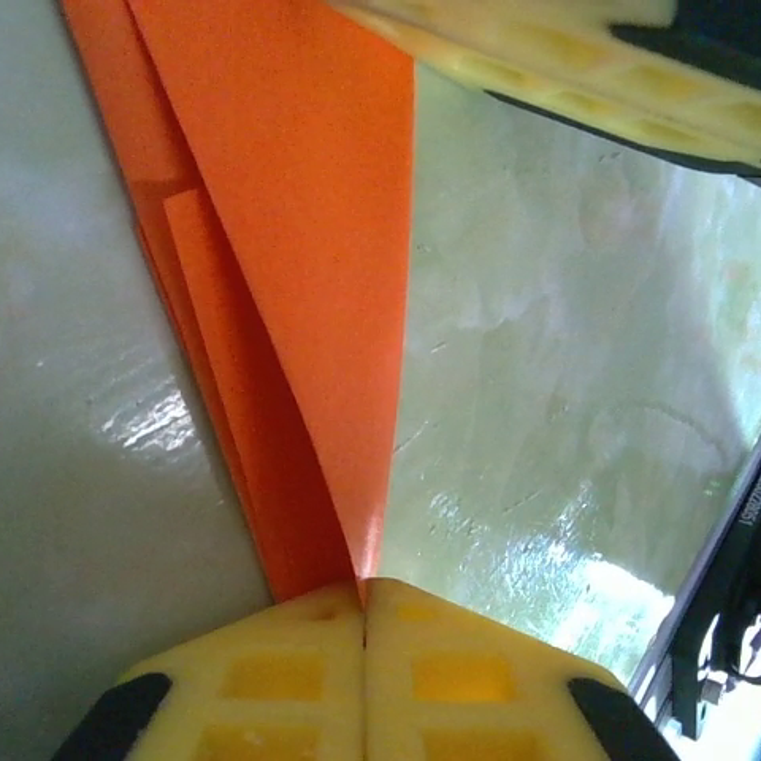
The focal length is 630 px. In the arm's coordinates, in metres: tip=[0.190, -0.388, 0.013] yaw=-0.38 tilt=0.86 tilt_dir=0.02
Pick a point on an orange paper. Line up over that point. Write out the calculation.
Orange paper: at (257, 118)
Going straight down, the gripper lands at: (365, 574)
Error right in the picture ≈ -0.020 m
Error up in the picture ≈ 0.063 m
Picture right, in the arm's axes = (cos(yaw), sin(yaw)) = (cos(-0.38), sin(-0.38)) = (0.929, -0.371)
Picture up, in the arm's axes = (-sin(yaw), cos(yaw)) = (0.371, 0.929)
Move = error right × picture right + error up × picture up = -0.020 × (0.929, -0.371) + 0.063 × (0.371, 0.929) = (0.005, 0.066) m
Goal = tip + move = (0.190, -0.388) + (0.005, 0.066) = (0.195, -0.322) m
Length of the move = √(0.005² + 0.066²) = 0.066 m
Already lined up (within 0.02 m)? 0.066 ≥ 0.02, so no
